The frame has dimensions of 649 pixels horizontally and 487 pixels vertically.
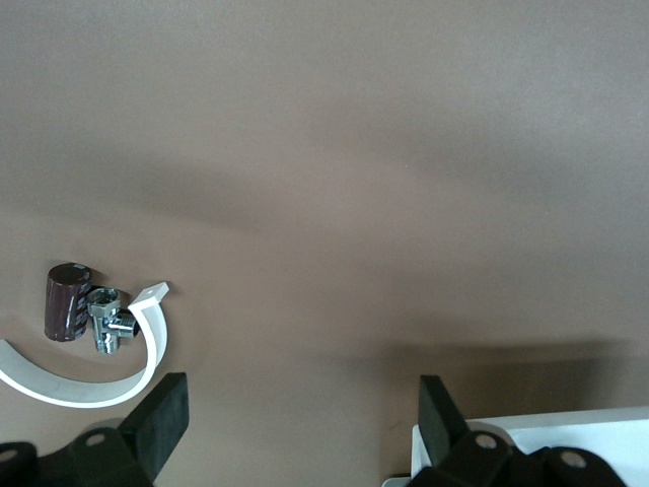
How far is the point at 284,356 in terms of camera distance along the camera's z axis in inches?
14.27

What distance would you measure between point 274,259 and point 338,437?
0.723 ft

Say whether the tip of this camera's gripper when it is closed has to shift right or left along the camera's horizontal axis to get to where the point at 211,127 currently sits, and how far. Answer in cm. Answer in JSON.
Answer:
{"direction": "left", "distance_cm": 7.0}

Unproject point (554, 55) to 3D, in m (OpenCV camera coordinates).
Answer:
(0.146, -0.124, 0.251)

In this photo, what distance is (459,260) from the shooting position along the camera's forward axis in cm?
31.9

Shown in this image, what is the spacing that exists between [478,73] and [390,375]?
0.267 m

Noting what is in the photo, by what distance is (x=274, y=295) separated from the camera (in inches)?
13.08

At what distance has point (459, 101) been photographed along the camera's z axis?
264 mm

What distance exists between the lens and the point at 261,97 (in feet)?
0.860

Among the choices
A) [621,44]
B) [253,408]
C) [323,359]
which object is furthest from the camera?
[253,408]

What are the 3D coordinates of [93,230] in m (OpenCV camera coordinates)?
(-0.183, -0.013, 0.305)

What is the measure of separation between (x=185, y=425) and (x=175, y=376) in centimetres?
2.2

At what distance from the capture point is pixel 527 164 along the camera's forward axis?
284 millimetres

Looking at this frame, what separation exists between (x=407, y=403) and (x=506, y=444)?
0.306 metres

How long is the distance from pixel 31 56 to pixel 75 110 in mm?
37

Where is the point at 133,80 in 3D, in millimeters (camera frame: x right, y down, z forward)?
(-128, -110, 257)

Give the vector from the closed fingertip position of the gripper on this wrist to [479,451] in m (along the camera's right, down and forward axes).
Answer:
(0.049, -0.010, -0.064)

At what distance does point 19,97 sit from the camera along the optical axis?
261mm

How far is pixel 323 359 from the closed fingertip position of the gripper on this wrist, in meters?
0.204

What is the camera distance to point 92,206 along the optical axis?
0.971ft

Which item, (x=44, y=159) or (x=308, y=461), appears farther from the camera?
(x=308, y=461)

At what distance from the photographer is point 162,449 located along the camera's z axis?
0.129m

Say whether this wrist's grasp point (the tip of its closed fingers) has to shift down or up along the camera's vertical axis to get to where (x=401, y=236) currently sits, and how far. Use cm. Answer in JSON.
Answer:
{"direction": "up", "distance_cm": 7.1}

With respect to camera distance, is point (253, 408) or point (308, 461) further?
point (308, 461)

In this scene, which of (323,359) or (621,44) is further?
(323,359)

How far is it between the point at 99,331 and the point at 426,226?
0.282 metres

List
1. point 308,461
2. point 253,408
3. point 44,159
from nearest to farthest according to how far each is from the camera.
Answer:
point 44,159, point 253,408, point 308,461
